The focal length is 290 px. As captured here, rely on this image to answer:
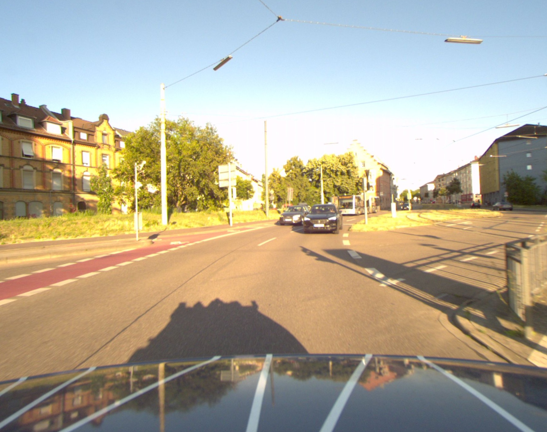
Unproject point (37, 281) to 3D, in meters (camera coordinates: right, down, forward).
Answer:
(-5.51, 1.53, 6.84)

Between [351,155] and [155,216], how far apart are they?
64.7 meters

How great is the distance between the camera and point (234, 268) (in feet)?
26.2

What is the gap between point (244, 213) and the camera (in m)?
30.9

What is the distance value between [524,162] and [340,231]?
70.9 meters

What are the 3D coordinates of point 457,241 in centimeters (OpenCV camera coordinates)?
(778, 108, 1256)

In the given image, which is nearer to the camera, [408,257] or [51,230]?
[408,257]

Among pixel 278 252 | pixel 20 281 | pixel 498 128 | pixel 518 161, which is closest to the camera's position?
pixel 20 281

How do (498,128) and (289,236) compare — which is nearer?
(289,236)

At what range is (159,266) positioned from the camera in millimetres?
8399

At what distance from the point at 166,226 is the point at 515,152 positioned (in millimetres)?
78049

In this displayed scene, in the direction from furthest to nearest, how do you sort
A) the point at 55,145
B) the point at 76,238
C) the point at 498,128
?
the point at 55,145, the point at 498,128, the point at 76,238

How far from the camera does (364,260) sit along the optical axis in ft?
28.7

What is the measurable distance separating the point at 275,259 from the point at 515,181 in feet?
260

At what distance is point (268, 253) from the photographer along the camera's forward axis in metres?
10.3

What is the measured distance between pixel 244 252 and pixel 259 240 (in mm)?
3185

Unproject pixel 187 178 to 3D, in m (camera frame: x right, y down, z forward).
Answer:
(-9.58, -4.19, 32.29)

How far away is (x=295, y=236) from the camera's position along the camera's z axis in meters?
15.5

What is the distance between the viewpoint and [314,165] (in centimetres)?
7546

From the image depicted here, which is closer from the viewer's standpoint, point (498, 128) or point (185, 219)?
point (185, 219)

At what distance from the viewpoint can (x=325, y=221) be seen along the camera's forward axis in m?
16.3

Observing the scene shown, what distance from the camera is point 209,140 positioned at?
32.4m

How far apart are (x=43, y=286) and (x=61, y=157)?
124 ft
